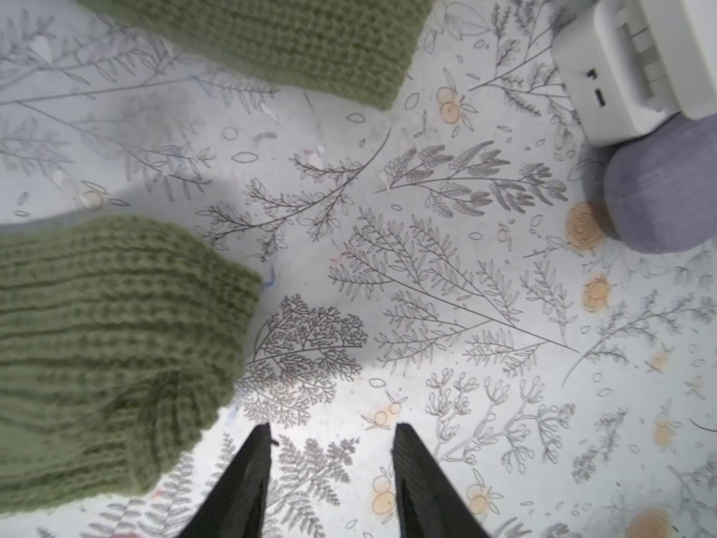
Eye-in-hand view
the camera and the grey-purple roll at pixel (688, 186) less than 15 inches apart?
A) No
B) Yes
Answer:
B)
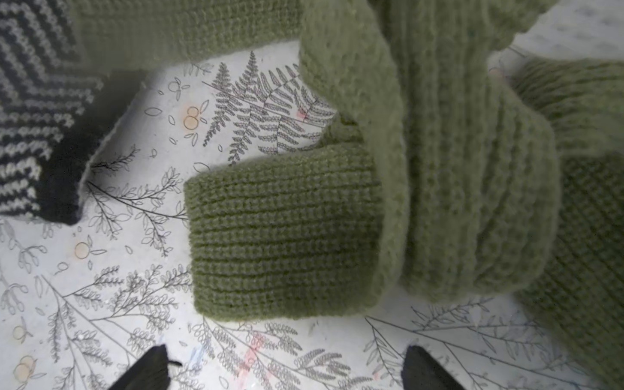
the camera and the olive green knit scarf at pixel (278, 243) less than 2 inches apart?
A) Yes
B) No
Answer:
B)
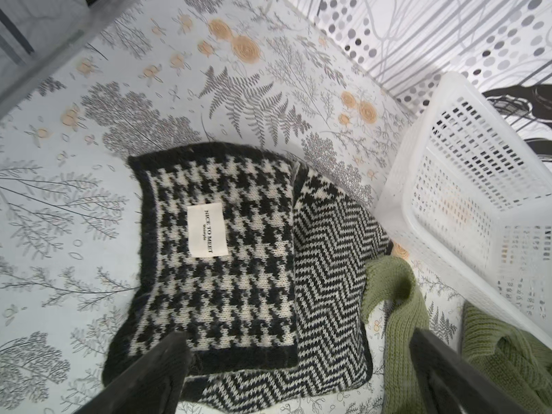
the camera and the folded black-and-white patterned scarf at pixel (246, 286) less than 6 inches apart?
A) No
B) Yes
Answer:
A)
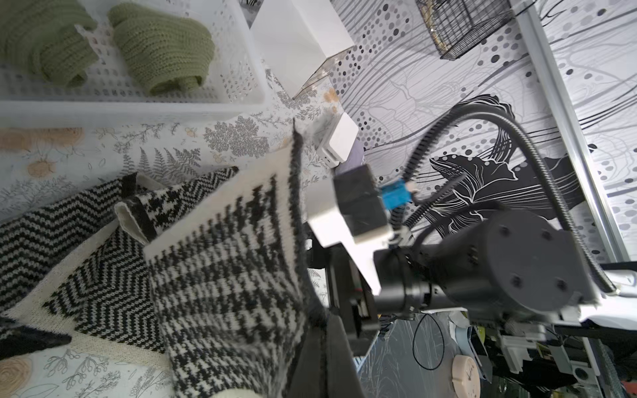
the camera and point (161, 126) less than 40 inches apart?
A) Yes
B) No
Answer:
A)
